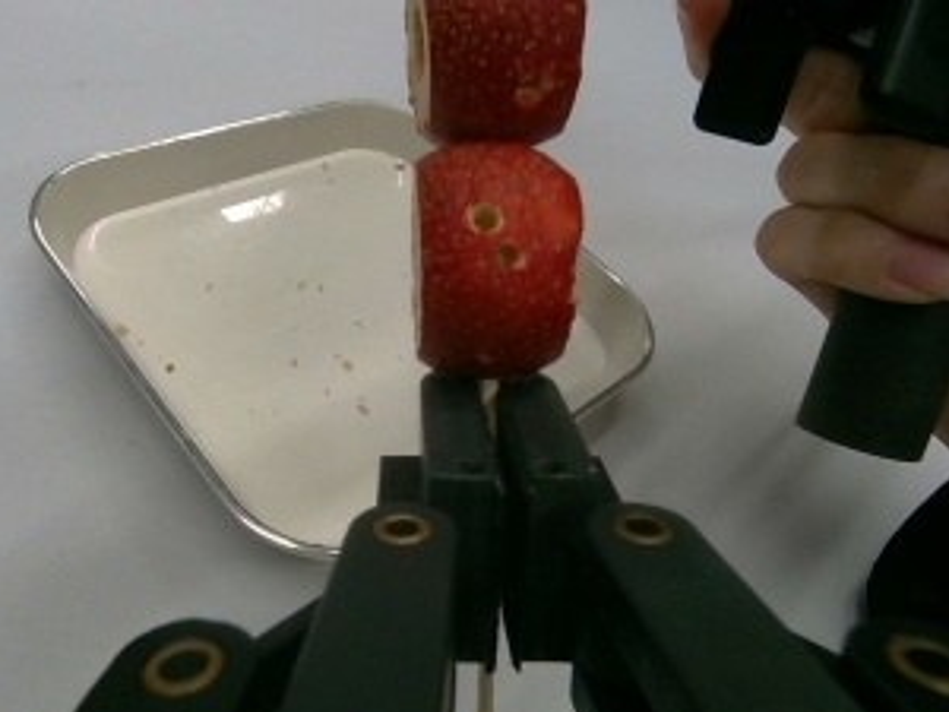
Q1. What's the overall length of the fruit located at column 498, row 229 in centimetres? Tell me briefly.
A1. around 3.1 cm

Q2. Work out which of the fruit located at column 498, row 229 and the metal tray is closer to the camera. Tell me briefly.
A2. The fruit is in front.

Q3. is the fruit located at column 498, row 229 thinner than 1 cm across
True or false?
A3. False.

